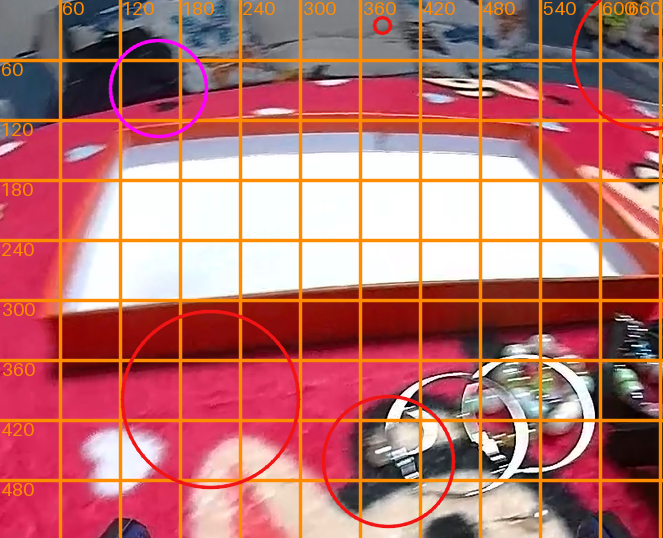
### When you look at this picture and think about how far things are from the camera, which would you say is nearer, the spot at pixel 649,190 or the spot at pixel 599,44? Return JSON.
{"estimate": "spot at pixel 649,190"}

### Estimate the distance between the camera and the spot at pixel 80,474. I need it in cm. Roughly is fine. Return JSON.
{"estimate_cm": 16}

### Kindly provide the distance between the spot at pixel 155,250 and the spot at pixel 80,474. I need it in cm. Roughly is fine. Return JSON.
{"estimate_cm": 13}

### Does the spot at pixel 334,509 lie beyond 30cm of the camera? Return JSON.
{"estimate": false}

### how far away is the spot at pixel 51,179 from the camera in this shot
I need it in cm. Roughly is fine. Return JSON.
{"estimate_cm": 36}

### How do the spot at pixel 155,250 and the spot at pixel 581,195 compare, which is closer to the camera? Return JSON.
{"estimate": "spot at pixel 155,250"}

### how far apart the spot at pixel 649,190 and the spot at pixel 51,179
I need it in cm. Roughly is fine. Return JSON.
{"estimate_cm": 48}

